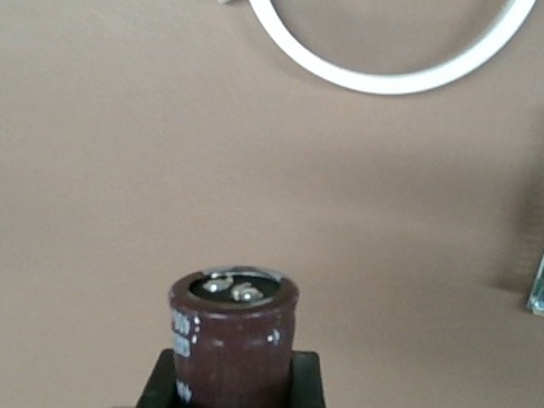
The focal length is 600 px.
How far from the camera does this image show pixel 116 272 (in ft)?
1.25

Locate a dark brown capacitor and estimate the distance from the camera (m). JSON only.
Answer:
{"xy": [234, 376], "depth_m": 0.127}

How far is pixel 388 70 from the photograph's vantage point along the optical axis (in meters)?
0.34

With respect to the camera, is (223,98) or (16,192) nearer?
(223,98)

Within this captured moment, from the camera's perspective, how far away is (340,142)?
0.35 meters

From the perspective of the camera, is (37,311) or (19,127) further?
(37,311)

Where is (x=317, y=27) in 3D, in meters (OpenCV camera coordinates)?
(0.026, -0.101, 0.338)

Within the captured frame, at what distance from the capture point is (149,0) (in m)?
0.34

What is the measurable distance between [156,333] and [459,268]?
193mm

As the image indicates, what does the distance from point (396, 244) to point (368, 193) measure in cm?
3.6

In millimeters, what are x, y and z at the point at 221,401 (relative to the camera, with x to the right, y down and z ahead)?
(-11, 42, 129)

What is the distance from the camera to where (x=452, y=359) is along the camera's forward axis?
0.37 metres

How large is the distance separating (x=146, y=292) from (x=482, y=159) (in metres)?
0.22

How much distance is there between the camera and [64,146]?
14.41 inches

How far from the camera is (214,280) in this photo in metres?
0.14

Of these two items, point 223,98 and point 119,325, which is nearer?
point 223,98

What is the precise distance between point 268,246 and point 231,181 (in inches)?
1.80

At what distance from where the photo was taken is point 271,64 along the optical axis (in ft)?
1.13
